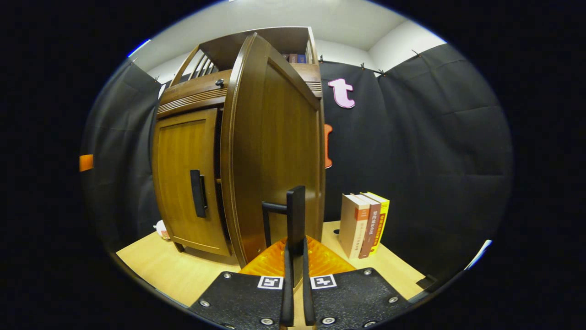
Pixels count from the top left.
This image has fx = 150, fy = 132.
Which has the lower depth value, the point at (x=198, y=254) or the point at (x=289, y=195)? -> point at (x=289, y=195)
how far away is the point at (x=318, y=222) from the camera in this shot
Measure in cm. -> 39
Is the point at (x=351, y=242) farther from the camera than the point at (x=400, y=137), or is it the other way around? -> point at (x=400, y=137)
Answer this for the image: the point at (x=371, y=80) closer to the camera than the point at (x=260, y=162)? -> No.
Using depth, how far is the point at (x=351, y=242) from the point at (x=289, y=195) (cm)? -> 51
